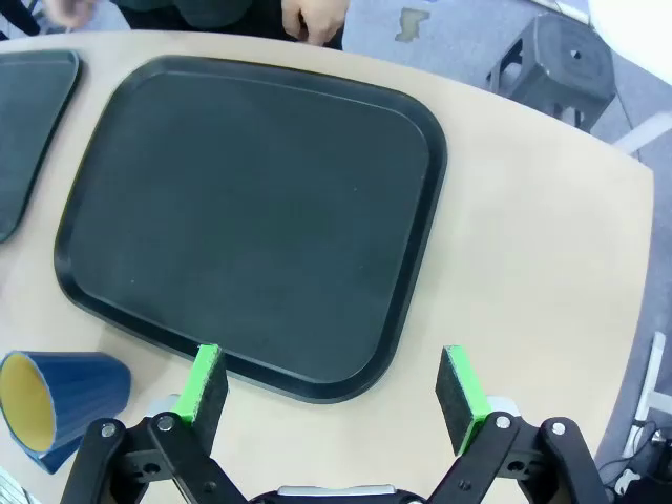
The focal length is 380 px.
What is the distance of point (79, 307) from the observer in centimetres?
30.5

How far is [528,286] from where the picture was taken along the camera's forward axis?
11.59 inches

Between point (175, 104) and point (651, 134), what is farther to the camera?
point (651, 134)

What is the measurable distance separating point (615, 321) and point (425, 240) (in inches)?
8.07

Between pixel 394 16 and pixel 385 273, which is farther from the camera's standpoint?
pixel 394 16

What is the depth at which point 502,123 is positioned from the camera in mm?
311

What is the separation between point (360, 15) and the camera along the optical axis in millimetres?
1291

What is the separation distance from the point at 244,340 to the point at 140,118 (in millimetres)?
247

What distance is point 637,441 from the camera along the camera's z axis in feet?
3.335

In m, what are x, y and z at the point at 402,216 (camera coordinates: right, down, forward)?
(0.053, -0.036, 0.304)

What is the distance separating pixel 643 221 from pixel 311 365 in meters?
0.351

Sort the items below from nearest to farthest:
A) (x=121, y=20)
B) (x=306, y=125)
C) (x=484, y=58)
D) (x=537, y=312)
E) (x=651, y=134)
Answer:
(x=537, y=312), (x=306, y=125), (x=651, y=134), (x=484, y=58), (x=121, y=20)

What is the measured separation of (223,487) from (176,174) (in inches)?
12.09

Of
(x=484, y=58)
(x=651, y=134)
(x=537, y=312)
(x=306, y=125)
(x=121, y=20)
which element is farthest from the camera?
(x=121, y=20)

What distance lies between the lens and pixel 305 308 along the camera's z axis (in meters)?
0.302

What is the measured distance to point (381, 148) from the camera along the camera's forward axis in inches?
12.27

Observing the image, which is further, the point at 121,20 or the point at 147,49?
the point at 121,20

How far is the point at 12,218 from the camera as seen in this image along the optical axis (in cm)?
33.7

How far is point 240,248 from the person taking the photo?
0.311 metres

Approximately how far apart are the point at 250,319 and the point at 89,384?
14.6 cm

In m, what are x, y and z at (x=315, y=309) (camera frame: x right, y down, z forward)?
(-0.017, 0.038, 0.301)

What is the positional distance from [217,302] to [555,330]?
0.957 ft

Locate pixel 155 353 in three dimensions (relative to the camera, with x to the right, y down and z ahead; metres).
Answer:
(-0.163, 0.083, 0.310)
